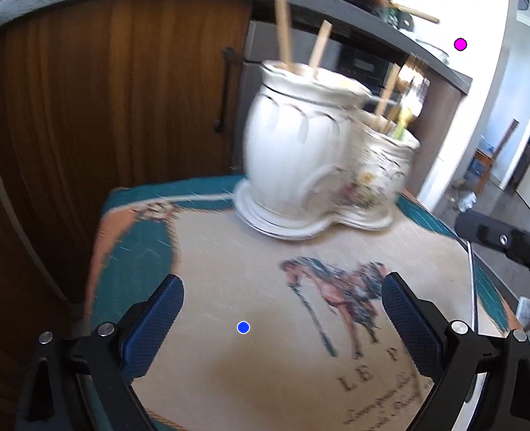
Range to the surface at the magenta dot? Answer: about 643 millimeters
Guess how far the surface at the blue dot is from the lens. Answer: about 168 millimeters
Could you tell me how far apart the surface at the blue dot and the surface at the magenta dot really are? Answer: about 1322 millimeters
